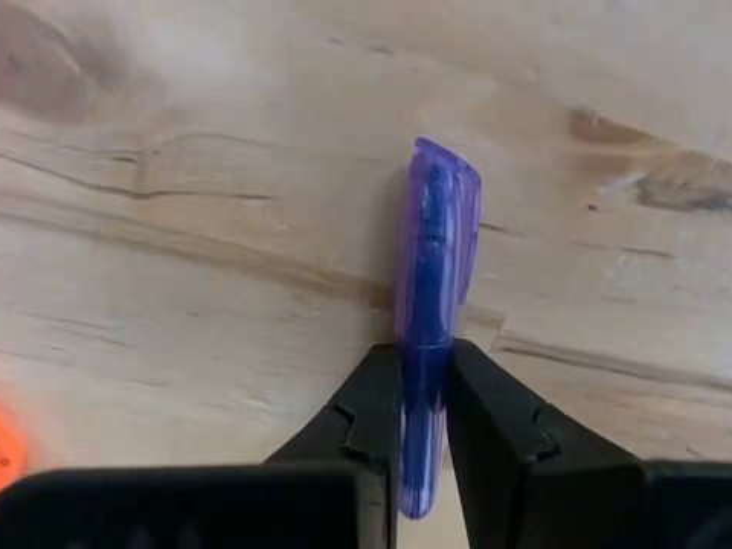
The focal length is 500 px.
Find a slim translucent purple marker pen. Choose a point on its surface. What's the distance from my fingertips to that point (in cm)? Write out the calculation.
Where the fingertips would meet: pixel (424, 362), depth ≈ 10.9 cm
Slim translucent purple marker pen: pixel (441, 211), depth ≈ 8.7 cm
Forward = object depth - fingertip depth = 8.7 - 10.9 = -2.2 cm
Right of the fingertips ≈ 0.1 cm
Down from the fingertips ≈ -3.0 cm
Total distance = √(forward² + right² + down²) = √((-2.2)² + 0.1² + (-3.0)²) = 3.7 cm
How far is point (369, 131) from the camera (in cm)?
8.4
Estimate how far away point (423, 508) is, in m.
0.101
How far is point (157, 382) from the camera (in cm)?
9.4
